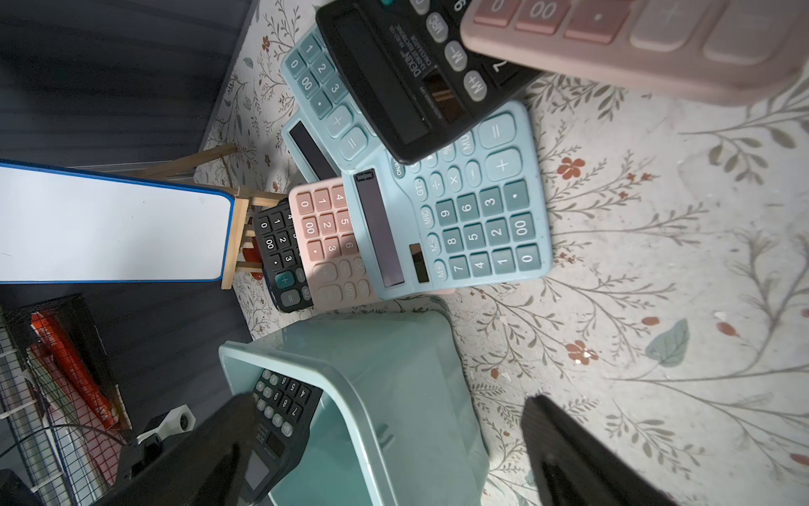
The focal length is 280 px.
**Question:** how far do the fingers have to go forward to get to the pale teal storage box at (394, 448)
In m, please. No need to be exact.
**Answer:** approximately 0.05 metres

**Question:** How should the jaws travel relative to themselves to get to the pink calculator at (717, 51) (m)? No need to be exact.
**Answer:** right: 0.11 metres, up: 0.10 metres and forward: 0.05 metres

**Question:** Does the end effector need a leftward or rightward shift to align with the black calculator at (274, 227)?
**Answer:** left

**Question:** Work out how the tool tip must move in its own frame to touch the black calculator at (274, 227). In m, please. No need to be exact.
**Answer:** left: 0.14 metres, down: 0.04 metres and forward: 0.25 metres

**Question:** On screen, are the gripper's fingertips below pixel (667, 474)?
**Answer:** no

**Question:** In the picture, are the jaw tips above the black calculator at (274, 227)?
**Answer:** no

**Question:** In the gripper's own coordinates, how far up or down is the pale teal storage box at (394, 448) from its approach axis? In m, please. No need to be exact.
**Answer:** down: 0.10 metres

